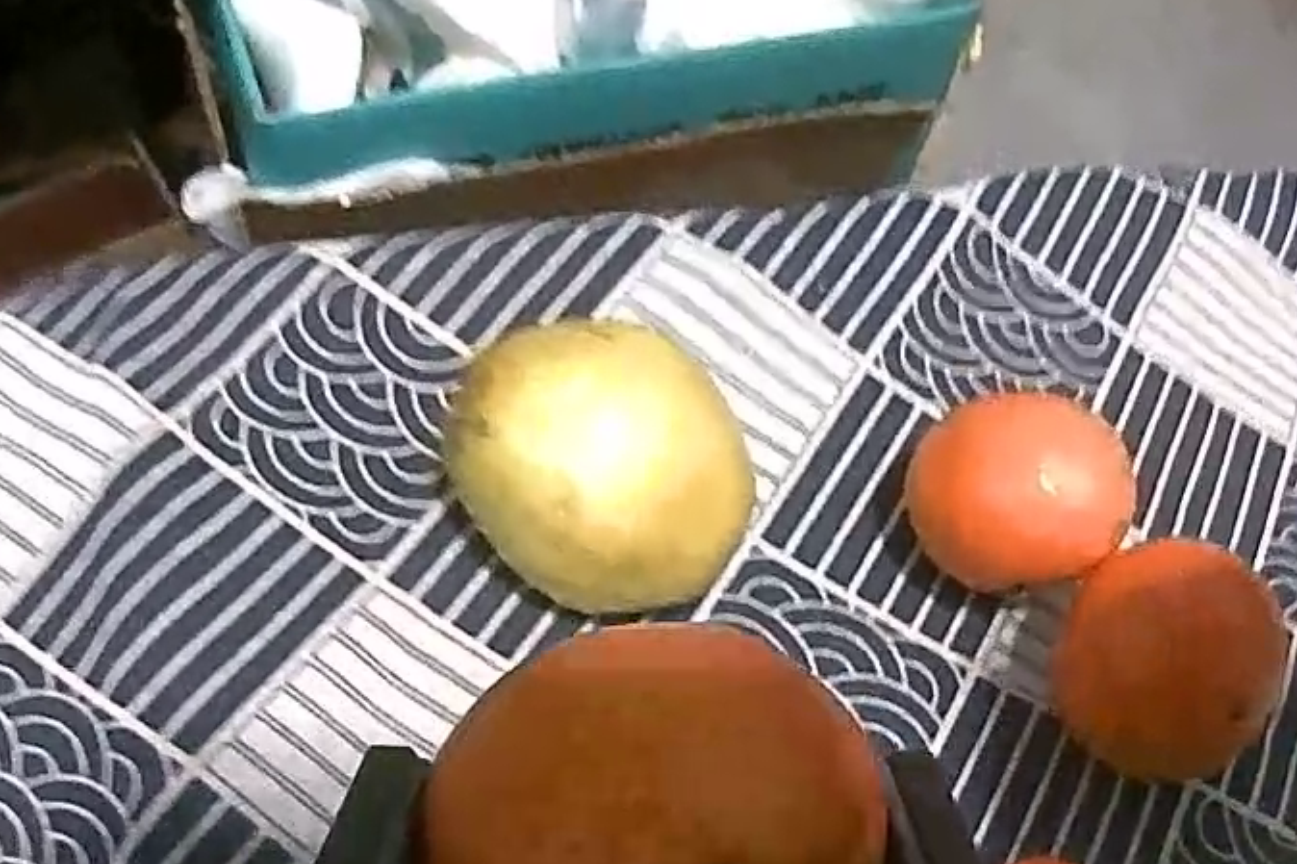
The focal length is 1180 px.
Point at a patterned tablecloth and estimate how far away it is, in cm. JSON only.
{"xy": [110, 522], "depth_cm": 28.7}
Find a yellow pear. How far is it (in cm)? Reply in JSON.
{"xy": [601, 462], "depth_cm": 27.1}
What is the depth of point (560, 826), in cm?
9.4
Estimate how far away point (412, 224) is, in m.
0.492
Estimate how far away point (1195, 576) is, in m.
0.275
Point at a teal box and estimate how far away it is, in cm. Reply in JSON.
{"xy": [570, 97], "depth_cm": 47.0}
